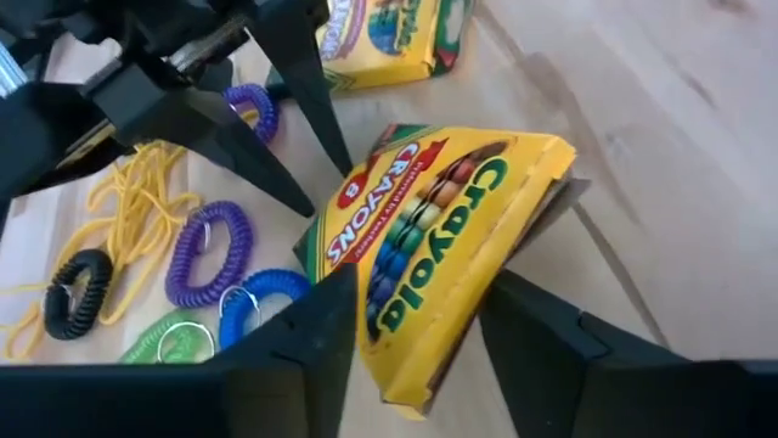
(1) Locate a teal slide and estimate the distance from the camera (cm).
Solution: Not in frame
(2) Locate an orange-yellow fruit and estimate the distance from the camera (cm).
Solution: Not found
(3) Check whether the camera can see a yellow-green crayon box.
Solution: Yes
